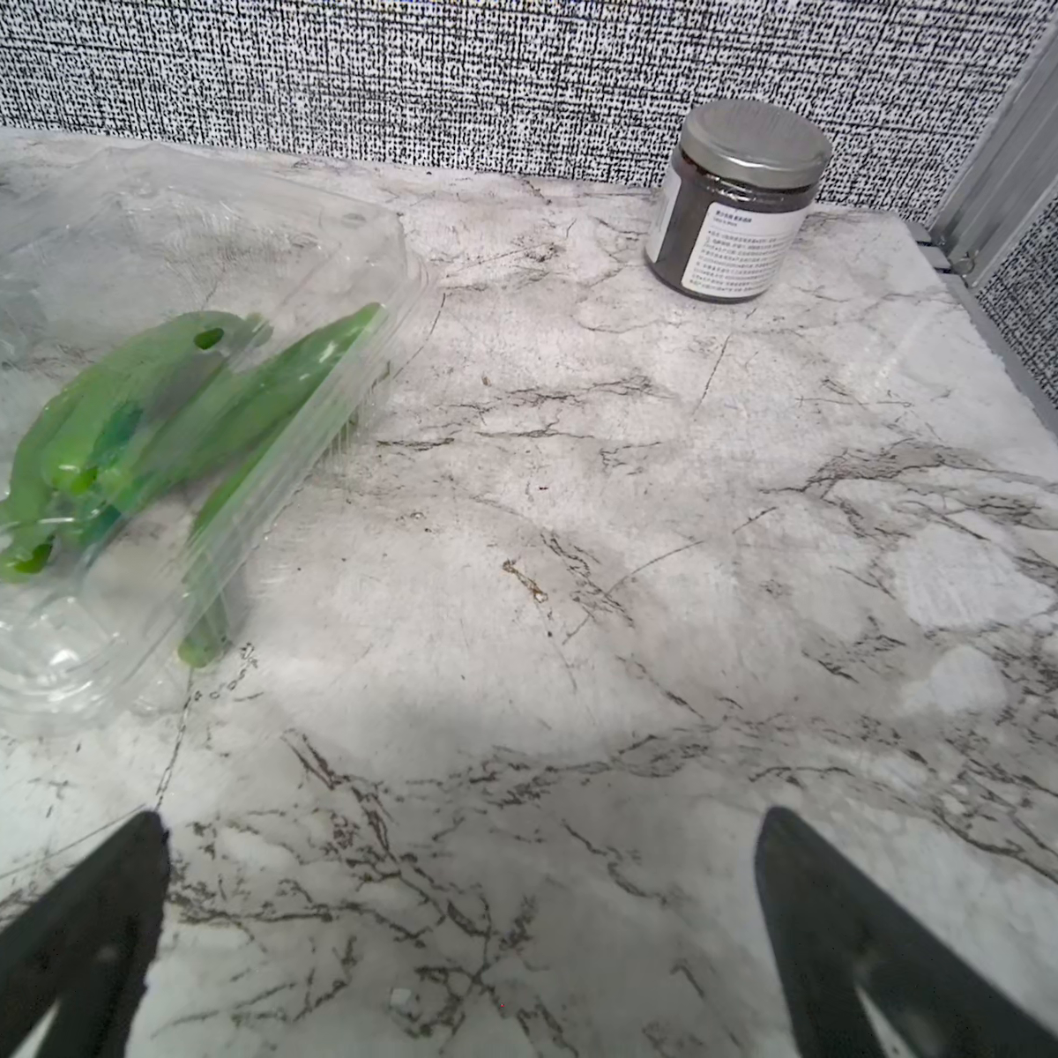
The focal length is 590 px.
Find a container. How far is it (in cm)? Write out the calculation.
Pixel: (752, 156)
Opposite edges: (667, 174), (800, 226)
Size in pixels = sqrt((800 - 667)^2 + (226 - 174)^2) = 143 px
True size ≈ 6.4 cm
Depth = focal length * true size / size in pixels = 590 * 6.4 / 143 = 26.4 cm
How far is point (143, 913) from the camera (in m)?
0.086
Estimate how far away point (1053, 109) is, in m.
0.321
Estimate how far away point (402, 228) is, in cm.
32.3
